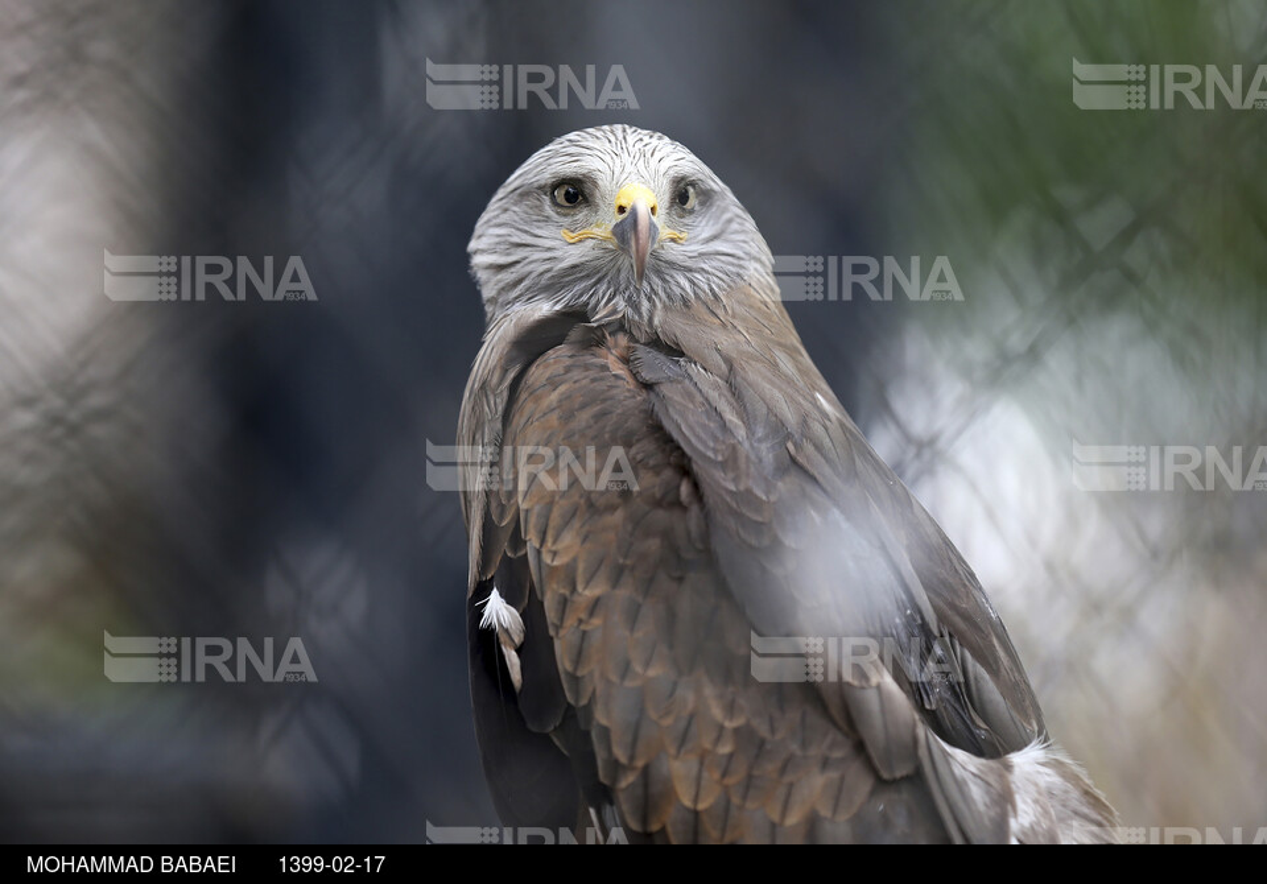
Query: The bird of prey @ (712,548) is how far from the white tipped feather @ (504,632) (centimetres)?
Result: 5.9 centimetres
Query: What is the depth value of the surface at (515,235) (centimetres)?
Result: 39.0 centimetres
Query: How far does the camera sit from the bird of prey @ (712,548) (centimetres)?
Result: 30.8 centimetres
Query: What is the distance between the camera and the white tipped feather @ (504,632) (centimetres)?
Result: 33.5 centimetres
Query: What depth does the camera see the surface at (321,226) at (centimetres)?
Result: 37.0 centimetres
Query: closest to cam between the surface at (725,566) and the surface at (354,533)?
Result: the surface at (725,566)
